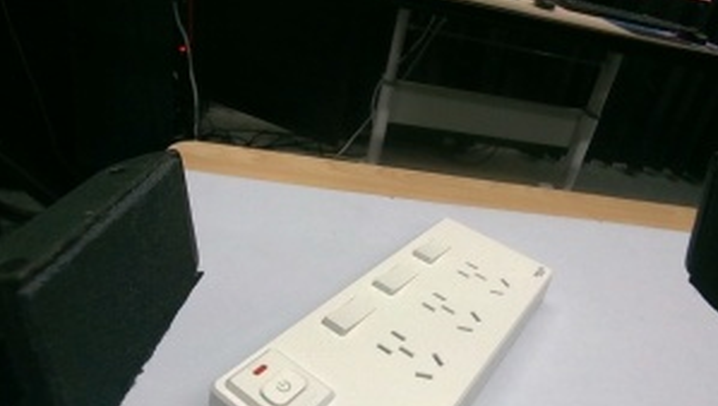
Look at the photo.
Input: Does the point at column 579, row 404 fall at a range of less than 44 cm from the camera?
Output: Yes
Input: depth from camera for the power strip seen at column 385, row 344
(in centimetres) Digits only.
Output: 26.2
Input: Tell me how far into the scene the point at column 145, row 32 sits, measured from the camera. (in centimetres) Digits only.
Output: 130.2
